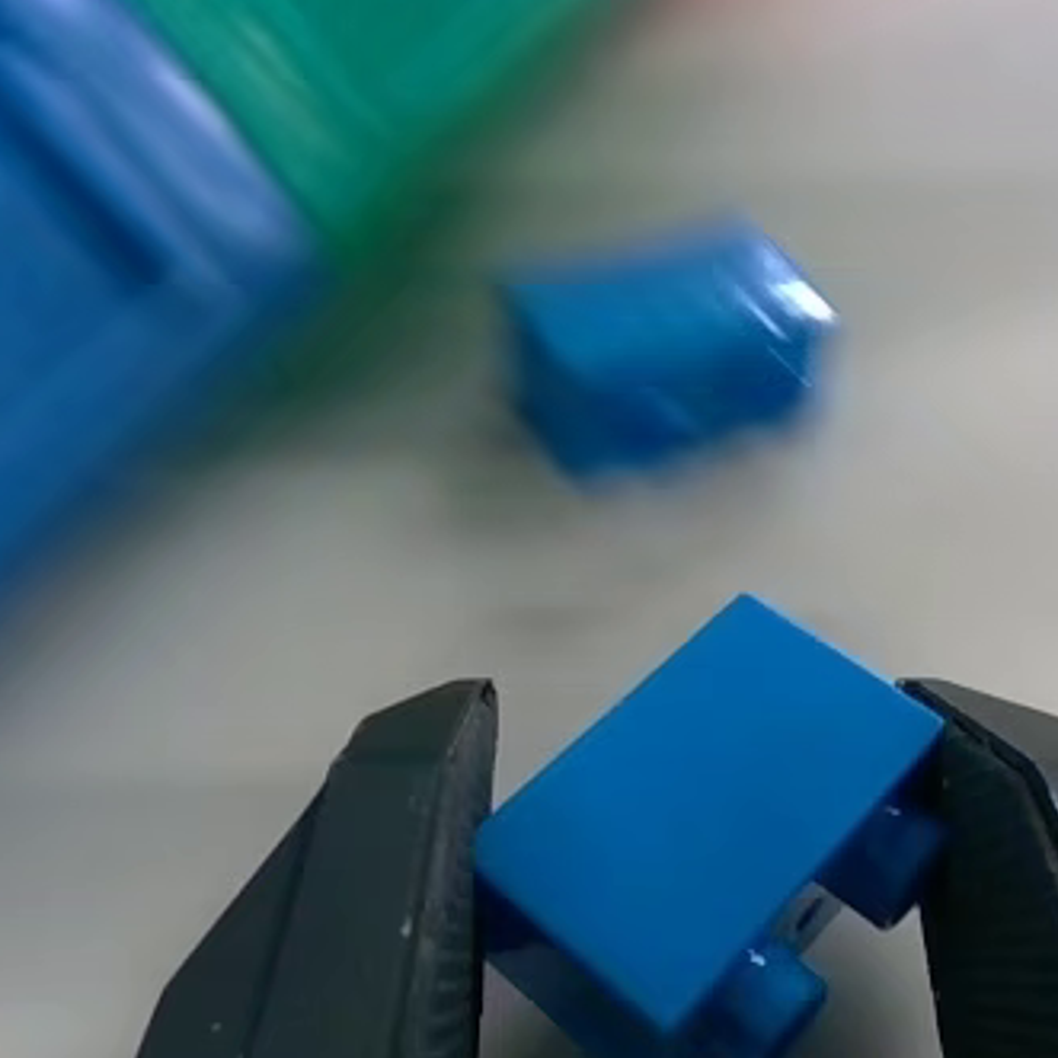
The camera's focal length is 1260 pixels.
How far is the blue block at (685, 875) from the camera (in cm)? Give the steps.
True span ~ 3.5 cm
Edge pixels: (560, 1023), (863, 668)
Apparent span = sqrt((863 - 560)**2 + (1023 - 668)**2) = 467 px
Distance from the camera = focal length * true span / apparent span = 1260 * 3.5 / 467 = 9.4 cm
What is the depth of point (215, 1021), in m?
0.07
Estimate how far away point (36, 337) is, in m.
0.11
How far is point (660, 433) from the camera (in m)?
0.14
